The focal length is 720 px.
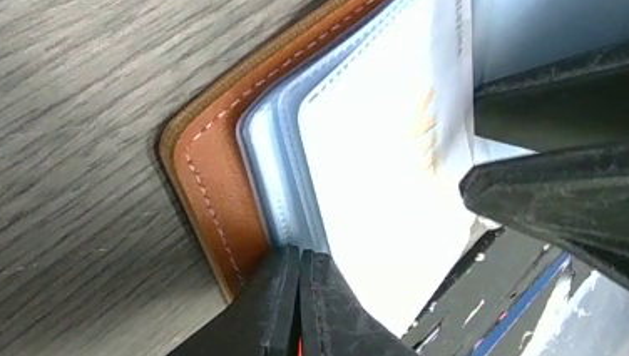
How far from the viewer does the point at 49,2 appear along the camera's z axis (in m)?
0.091

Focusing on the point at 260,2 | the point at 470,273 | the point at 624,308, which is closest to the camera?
the point at 260,2

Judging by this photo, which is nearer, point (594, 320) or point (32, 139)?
point (32, 139)

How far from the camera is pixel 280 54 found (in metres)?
0.123

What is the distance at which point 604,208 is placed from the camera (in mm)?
159

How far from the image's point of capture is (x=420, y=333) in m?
0.237

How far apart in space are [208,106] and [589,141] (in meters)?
0.112

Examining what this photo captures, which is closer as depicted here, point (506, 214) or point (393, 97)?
point (393, 97)

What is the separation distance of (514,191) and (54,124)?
0.100 meters

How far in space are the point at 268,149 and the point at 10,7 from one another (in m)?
0.050

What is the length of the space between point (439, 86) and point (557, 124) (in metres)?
0.042

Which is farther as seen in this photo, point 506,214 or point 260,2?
point 506,214

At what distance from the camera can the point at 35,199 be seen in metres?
0.102

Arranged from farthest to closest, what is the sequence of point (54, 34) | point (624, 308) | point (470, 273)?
point (624, 308) → point (470, 273) → point (54, 34)

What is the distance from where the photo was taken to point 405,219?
0.555 ft

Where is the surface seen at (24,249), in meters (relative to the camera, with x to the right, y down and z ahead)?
(-0.042, 0.010, 0.104)

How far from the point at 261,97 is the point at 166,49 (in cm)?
2.0

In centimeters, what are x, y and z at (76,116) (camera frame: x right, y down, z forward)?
(-3.3, -0.9, 10.1)

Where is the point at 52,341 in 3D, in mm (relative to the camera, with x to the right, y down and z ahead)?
(-42, 26, 116)

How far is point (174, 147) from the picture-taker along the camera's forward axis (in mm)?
114

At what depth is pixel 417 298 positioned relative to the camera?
193 millimetres

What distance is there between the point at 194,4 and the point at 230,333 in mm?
49

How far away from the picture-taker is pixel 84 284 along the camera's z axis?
0.379 ft
